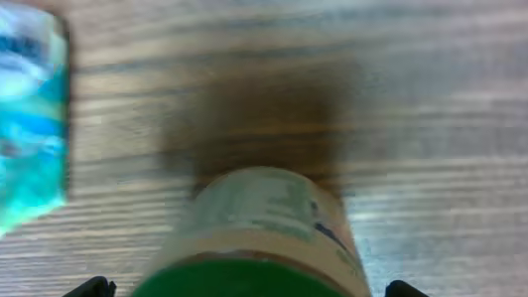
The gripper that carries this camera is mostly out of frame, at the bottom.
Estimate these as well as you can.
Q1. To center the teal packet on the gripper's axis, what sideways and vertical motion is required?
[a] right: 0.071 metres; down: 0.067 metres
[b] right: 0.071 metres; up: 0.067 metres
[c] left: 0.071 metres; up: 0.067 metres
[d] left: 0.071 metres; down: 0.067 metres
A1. [c]

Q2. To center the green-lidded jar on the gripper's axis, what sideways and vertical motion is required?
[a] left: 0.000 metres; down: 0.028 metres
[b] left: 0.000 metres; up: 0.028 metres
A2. [b]

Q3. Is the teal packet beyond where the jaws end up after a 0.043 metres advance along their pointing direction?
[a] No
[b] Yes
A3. [a]

